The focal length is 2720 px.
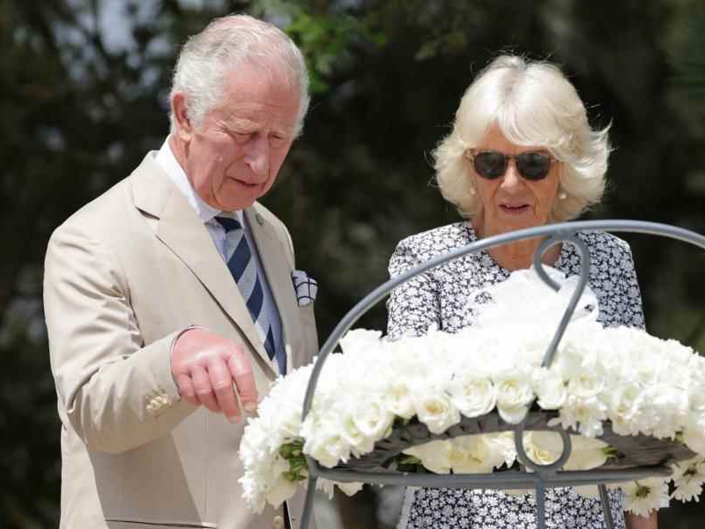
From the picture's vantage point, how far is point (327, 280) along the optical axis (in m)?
13.9

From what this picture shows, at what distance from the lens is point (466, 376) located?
3.92 meters

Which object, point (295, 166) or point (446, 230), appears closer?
point (446, 230)

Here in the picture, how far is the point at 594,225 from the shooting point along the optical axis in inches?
149

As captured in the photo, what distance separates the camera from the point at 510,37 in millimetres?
12502

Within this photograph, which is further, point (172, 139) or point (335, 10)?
point (335, 10)

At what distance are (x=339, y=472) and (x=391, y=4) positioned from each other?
681 centimetres

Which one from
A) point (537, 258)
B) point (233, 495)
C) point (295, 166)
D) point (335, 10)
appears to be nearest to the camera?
point (537, 258)

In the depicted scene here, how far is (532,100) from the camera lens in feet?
20.5

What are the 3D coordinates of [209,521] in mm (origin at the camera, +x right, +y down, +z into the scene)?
(-282, 506, 5366)

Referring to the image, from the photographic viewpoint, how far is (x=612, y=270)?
21.0 feet

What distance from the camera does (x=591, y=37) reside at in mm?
15831

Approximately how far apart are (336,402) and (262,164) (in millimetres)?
1591

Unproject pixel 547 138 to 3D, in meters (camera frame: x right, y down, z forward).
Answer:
(0.44, -0.29, 6.21)

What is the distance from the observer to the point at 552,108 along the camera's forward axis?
628 centimetres

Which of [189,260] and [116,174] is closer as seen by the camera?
[189,260]

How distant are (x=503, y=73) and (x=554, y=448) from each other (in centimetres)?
232

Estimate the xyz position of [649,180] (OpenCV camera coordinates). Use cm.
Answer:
(160, -45, 1464)

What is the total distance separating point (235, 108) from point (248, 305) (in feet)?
1.47

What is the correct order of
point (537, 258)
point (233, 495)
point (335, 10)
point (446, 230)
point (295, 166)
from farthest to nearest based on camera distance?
point (295, 166)
point (335, 10)
point (446, 230)
point (233, 495)
point (537, 258)

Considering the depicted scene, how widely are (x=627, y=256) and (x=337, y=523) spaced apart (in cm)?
718

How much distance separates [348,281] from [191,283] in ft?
28.8

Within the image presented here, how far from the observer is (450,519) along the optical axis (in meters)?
5.92
